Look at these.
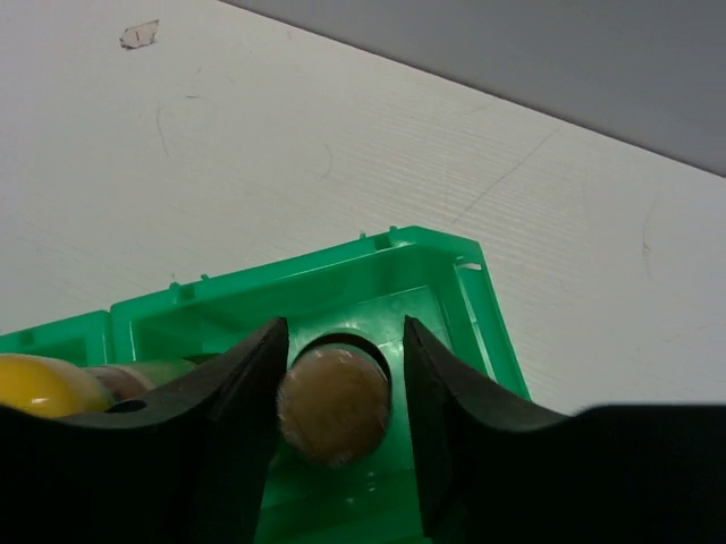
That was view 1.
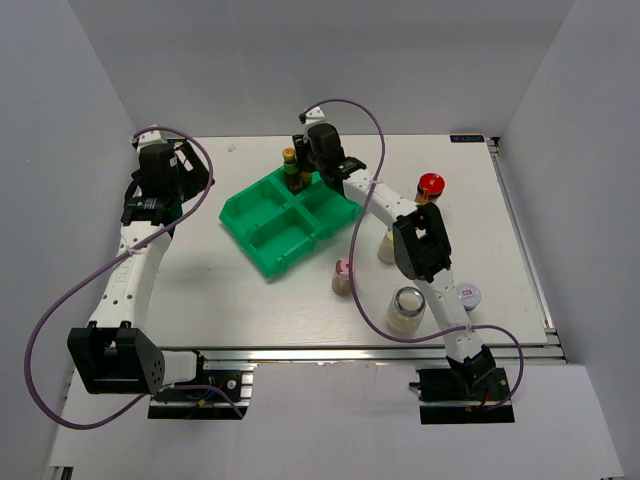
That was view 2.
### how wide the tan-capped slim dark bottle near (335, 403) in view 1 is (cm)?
2.7

